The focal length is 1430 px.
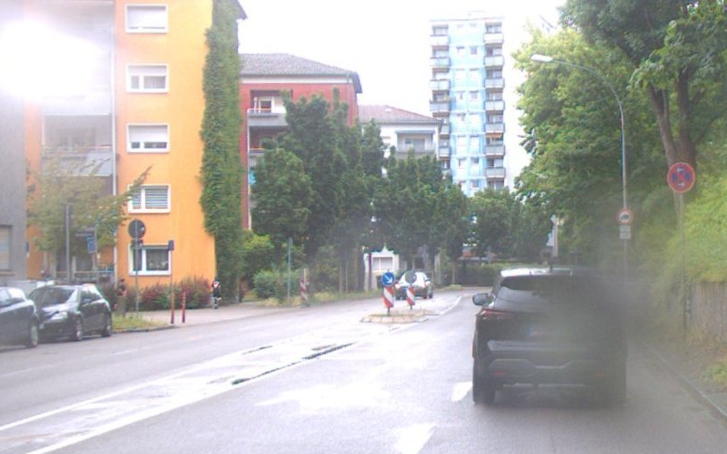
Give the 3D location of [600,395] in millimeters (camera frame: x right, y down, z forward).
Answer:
(2605, 1770, 15562)

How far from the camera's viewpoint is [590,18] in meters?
50.2

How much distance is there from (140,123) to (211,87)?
3.81m

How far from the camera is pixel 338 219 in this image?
80376 mm

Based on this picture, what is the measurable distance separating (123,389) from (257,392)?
1967mm

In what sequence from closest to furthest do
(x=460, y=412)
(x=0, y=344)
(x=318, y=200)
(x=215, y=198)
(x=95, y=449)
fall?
(x=95, y=449) < (x=460, y=412) < (x=0, y=344) < (x=215, y=198) < (x=318, y=200)

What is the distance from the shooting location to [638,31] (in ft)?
160

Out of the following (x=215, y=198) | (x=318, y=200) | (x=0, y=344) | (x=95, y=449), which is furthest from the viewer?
(x=318, y=200)

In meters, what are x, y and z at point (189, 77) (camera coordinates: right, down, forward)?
(-8.27, -6.88, 71.12)

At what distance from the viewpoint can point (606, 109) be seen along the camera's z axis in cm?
6191

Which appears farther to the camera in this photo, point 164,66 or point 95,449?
point 164,66

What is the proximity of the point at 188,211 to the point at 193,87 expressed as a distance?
5.75m

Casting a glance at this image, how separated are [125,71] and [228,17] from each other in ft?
19.0

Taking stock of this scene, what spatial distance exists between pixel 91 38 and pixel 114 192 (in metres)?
7.29

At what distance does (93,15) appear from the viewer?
72.7 m

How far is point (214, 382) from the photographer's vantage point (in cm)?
2080

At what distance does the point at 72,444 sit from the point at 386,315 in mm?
30411

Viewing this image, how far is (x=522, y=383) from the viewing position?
15.8 m

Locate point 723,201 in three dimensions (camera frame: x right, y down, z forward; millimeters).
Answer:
(7934, -544, 30912)

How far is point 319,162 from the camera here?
3132 inches

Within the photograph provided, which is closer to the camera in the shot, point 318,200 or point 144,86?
point 144,86

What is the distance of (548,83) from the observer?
76779 mm
